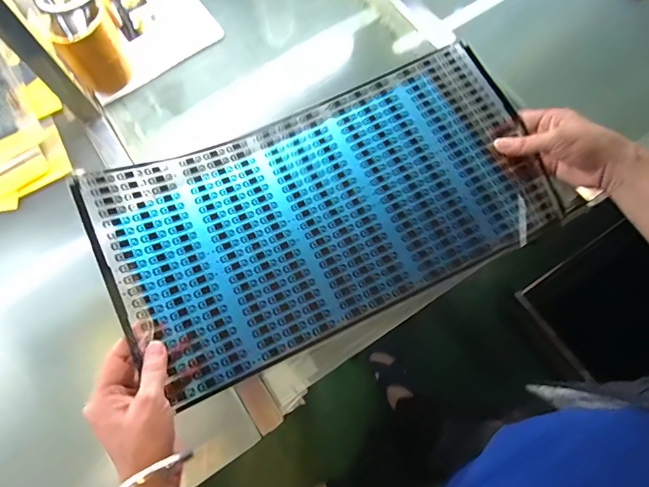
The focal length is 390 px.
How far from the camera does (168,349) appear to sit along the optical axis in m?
0.355

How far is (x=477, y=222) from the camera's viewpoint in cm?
43.5

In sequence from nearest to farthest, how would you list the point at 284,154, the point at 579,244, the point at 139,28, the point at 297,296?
the point at 297,296
the point at 284,154
the point at 139,28
the point at 579,244

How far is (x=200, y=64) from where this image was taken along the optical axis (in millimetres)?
586

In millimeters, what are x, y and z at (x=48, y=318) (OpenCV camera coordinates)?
(-391, 106, 525)

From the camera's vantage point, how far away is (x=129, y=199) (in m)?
0.388

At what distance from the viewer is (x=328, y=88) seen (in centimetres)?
56.5

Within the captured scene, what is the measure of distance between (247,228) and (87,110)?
12.62 inches

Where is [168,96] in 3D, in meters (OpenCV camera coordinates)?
(-0.237, -0.223, 0.573)

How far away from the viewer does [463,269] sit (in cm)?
43.5

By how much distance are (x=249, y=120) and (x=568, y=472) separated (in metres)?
0.522

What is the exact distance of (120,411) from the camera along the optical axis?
29.8 cm

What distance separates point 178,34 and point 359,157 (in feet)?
1.256

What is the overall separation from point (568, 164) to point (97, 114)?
1.989 feet

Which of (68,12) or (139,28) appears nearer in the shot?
(68,12)

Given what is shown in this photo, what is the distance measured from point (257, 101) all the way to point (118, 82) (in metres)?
0.206

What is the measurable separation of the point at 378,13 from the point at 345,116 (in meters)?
0.281

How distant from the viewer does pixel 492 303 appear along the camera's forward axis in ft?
3.670

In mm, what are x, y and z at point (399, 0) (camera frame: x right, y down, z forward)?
(119, -391, 630)

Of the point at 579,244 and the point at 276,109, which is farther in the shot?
the point at 579,244

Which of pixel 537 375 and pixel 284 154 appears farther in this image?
pixel 537 375

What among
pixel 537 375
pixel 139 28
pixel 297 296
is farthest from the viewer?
pixel 537 375

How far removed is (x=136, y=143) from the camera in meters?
0.542
